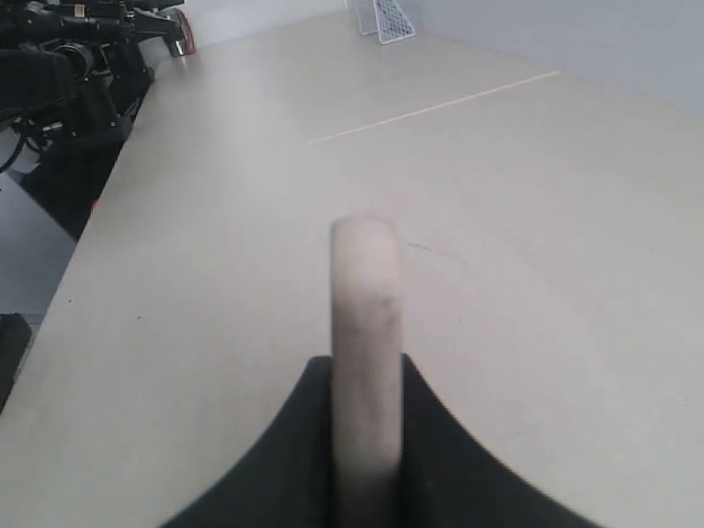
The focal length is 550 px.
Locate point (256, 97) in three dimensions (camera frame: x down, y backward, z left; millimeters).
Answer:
(-336, -1104, 192)

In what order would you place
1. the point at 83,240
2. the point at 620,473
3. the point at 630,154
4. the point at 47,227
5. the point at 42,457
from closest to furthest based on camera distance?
1. the point at 620,473
2. the point at 42,457
3. the point at 630,154
4. the point at 83,240
5. the point at 47,227

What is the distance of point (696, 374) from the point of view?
0.317 meters

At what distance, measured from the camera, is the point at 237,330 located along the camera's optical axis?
44.1 cm

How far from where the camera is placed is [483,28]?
1.039m

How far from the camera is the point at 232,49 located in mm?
1715

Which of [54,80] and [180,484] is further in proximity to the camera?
[180,484]

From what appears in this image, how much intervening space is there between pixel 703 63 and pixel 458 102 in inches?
12.45

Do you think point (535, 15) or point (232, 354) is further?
point (535, 15)

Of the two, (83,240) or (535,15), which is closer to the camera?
(83,240)

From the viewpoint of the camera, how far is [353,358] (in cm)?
8.2

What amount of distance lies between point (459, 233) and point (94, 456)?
331mm

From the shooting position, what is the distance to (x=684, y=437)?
28.6cm

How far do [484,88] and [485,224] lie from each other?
0.423m

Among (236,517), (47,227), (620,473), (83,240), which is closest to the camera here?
(236,517)

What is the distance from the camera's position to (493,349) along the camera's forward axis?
0.365 metres

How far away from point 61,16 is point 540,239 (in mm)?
922

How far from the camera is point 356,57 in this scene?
48.44 inches

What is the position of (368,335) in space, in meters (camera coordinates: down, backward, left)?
(0.010, -0.081, -0.002)

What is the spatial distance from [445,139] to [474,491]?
2.167 ft

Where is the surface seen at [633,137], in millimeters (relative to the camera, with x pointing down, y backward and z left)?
(-135, -591, -300)

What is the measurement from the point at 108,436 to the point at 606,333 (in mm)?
330

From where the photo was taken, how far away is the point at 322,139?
79.6cm
